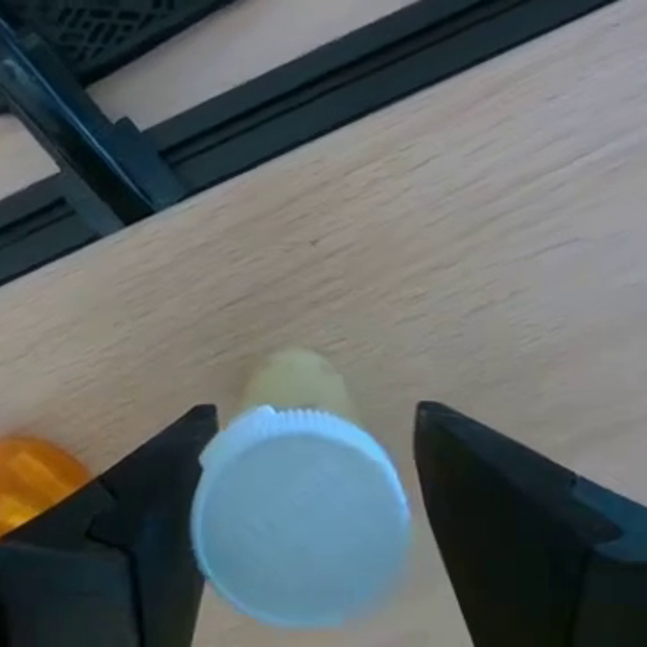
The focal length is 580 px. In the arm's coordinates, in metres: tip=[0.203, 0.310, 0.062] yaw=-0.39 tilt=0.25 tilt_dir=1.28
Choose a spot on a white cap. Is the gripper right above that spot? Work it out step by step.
White cap: at (301, 522)
Going straight down, the gripper lands at: (316, 430)
Error right in the image ~ -0.004 m
Error up in the image ~ 0.000 m
Image right, in the arm's axes = (cos(yaw), sin(yaw)) = (cos(-0.39), sin(-0.39)) = (0.925, -0.380)
Image up, in the arm's axes = (-sin(yaw), cos(yaw)) = (0.380, 0.925)
Move = error right * image right + error up * image up = -0.004 * (0.925, -0.380) + 0.000 * (0.380, 0.925) = (-0.004, 0.002) m
Goal = tip + move = (0.203, 0.310) + (-0.004, 0.002) = (0.199, 0.312) m
Length of the move = sqrt((-0.004)**2 + 0.002**2) = 0.004 m
Lined up (within 0.02 m)? 0.004 < 0.02, so yes
